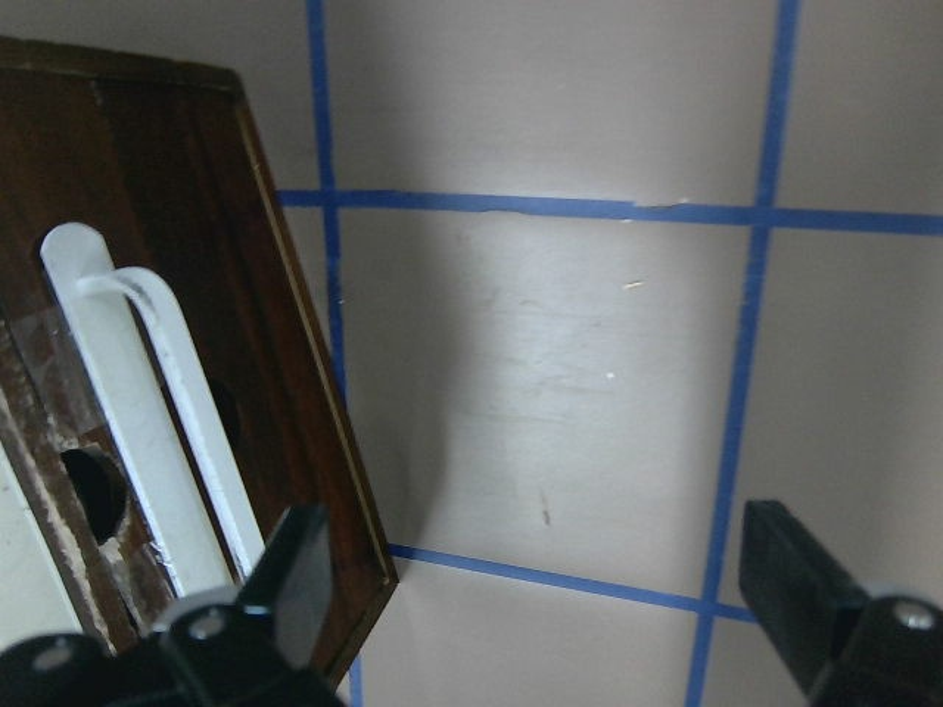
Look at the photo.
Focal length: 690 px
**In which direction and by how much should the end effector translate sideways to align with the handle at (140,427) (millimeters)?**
Left by 150 mm.

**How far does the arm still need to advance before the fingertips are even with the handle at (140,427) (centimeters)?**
11.0 cm.

